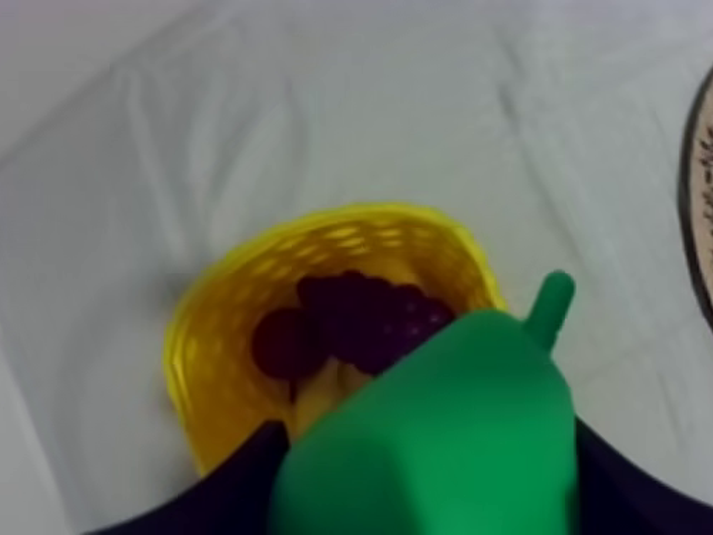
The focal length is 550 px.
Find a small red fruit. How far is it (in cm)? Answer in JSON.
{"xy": [281, 345], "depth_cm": 34.9}
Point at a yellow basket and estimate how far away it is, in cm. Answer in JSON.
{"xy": [198, 335], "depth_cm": 30.3}
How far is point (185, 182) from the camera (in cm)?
40.9
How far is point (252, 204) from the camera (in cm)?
39.8
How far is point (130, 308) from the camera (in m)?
0.418
